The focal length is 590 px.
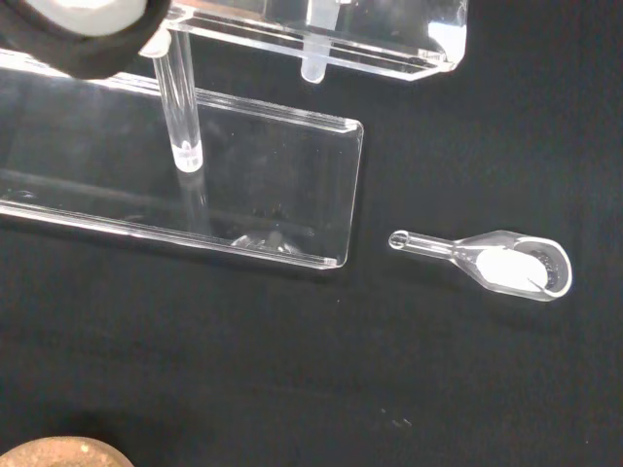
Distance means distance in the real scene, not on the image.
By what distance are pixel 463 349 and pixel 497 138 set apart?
14.0 centimetres

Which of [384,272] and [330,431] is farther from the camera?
[384,272]

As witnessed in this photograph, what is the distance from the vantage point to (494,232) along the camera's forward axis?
0.35 meters

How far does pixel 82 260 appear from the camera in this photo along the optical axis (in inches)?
12.80

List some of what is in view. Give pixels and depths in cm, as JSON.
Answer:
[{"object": "spoon", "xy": [505, 264], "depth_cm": 35.0}]

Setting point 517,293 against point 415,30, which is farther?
point 517,293

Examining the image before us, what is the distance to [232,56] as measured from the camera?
14.88 inches

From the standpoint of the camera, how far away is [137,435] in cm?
30.2

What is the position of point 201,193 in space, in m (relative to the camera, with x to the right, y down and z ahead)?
(-0.066, -0.024, 0.345)

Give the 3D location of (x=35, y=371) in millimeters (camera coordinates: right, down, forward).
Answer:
(-141, 70, 305)

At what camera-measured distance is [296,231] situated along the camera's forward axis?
0.35 metres

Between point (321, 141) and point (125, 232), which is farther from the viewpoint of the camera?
point (321, 141)

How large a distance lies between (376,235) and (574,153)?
0.484 ft

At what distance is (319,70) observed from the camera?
0.24 m

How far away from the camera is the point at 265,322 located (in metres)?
0.33

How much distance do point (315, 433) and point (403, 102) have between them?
0.21 meters

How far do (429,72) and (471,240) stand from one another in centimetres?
19.5

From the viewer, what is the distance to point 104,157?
1.128 ft
